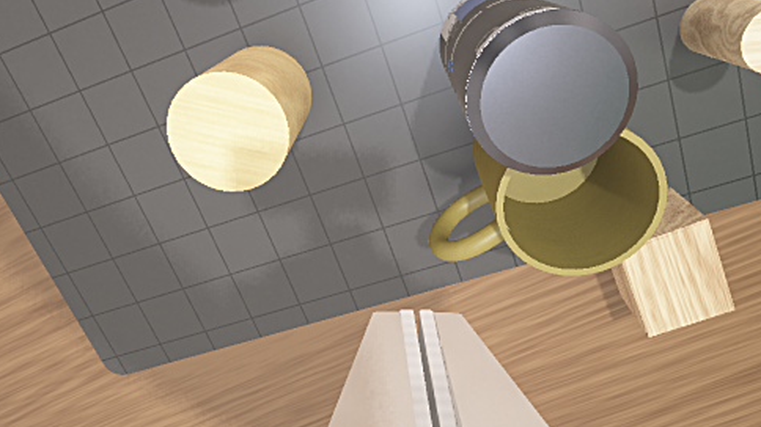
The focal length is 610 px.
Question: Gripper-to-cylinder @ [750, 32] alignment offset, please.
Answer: Shift 6.0 inches right and 1.1 inches up.

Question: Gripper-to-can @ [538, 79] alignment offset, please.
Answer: Shift 1.8 inches right and 0.8 inches up.

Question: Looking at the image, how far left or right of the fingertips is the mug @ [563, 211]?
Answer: Roughly 4.0 inches right.

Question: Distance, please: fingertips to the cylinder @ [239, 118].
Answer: roughly 7.1 inches

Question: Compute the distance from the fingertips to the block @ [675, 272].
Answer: 10.2 inches, roughly.

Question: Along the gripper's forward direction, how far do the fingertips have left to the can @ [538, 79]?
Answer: Around 4.2 inches to go.

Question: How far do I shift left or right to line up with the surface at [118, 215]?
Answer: Best guess: 6.0 inches left.

